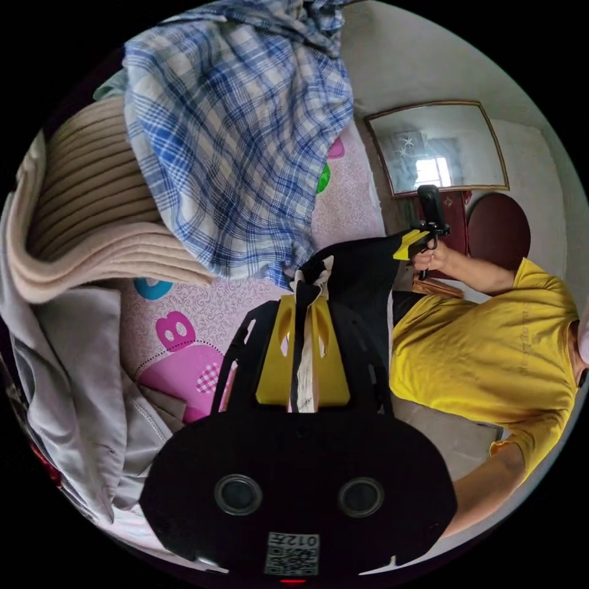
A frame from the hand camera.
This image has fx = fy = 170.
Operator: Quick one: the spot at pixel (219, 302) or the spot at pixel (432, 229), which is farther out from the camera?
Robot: The spot at pixel (432, 229)
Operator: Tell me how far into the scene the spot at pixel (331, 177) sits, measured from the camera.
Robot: 25.2 cm
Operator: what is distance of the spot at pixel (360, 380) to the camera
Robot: 6.8 cm
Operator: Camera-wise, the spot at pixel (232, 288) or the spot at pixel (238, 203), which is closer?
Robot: The spot at pixel (238, 203)
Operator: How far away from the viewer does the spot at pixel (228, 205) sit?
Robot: 13.3 cm
